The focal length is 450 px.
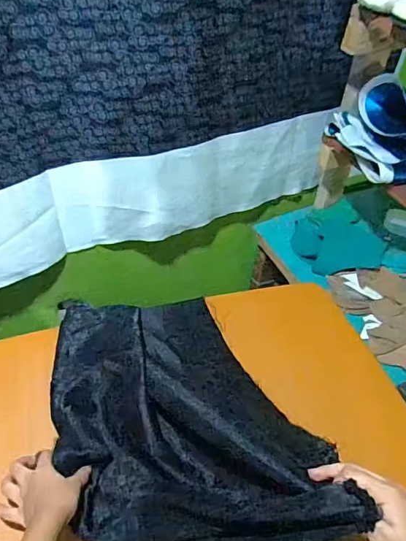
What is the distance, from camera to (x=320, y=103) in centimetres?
103.8

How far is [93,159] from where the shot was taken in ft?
2.971

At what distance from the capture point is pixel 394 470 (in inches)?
27.81

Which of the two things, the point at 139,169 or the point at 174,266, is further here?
the point at 174,266

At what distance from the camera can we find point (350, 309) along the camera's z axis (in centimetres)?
99.4

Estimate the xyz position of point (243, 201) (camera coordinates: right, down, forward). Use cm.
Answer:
(10.6, -18.1, 119.6)

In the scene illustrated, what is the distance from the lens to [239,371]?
0.688 metres

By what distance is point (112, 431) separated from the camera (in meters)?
0.648

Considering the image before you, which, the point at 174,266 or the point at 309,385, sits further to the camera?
the point at 174,266

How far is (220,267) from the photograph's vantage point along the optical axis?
131.9 centimetres

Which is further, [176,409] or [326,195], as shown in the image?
[326,195]

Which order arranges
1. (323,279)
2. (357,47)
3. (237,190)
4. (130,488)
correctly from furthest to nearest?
(237,190) > (323,279) > (357,47) > (130,488)

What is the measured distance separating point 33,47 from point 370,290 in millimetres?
813

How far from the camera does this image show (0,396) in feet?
2.217

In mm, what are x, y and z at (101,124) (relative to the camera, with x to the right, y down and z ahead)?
(-195, -278, 852)

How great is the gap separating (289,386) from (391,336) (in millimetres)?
293

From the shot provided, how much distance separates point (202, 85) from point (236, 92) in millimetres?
90

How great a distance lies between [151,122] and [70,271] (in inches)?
17.81

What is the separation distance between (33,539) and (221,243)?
0.952 m

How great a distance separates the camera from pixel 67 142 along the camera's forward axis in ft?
2.794

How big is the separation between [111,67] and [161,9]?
0.407ft

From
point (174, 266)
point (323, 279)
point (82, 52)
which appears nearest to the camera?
point (82, 52)

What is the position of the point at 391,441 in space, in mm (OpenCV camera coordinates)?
(299, 271, 722)
